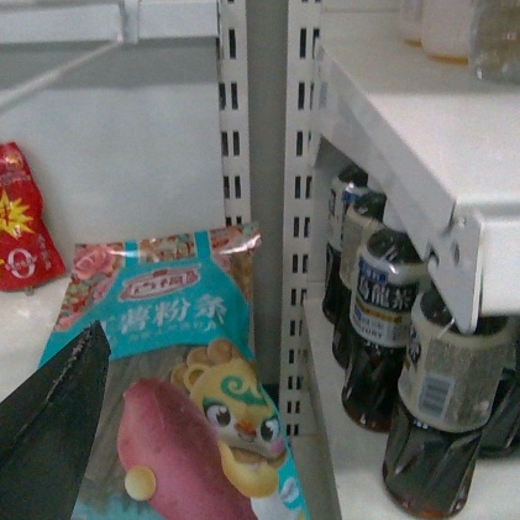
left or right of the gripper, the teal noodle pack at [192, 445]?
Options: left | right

left

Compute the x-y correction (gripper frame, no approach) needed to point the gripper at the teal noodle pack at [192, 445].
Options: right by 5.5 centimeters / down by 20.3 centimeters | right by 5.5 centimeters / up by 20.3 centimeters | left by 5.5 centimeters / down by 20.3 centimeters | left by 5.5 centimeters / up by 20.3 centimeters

left by 5.5 centimeters / down by 20.3 centimeters

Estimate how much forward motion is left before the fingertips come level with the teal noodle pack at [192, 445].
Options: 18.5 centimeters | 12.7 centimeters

12.7 centimeters

